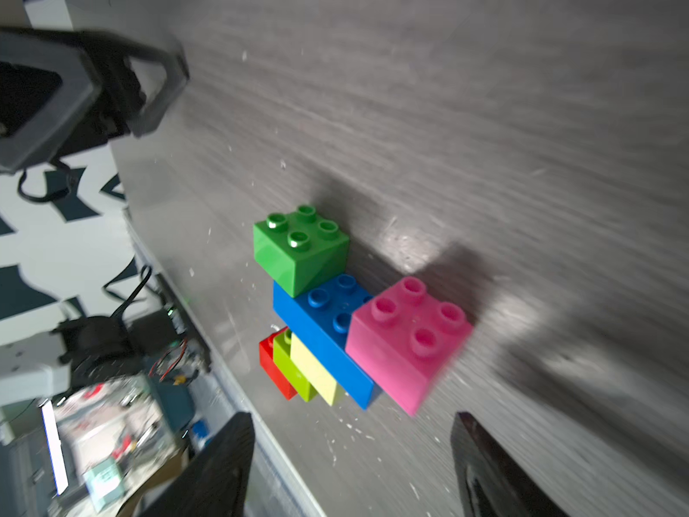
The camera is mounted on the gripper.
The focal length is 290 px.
<question>How far must the end effector move forward until its tips are level with the green brick seen at column 300, row 243? I need it in inches. No need to be exact. Return JSON.</question>
<answer>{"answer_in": 2}</answer>
<question>how far is the green brick seen at column 300, row 243 off the gripper centerline, left or right? I need it in inches. No need to be exact. Return JSON. Use signs: + is left.</question>
<answer>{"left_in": 1}</answer>
<question>is the blue brick seen at column 315, row 313 on the gripper's right side
Return JSON.</question>
<answer>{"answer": false}</answer>
<question>Left or right: where is the pink brick seen at column 409, row 331 relative to the jaws? Return JSON.</question>
<answer>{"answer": "right"}</answer>
<question>Camera distance of the pink brick seen at column 409, row 331? I need it in inches. No need to be exact. Return JSON.</question>
<answer>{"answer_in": 4}</answer>
<question>In the image seen by the wrist camera, must the arm shift upward or downward to aim at the blue brick seen at column 315, row 313? Return JSON.</question>
<answer>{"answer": "up"}</answer>
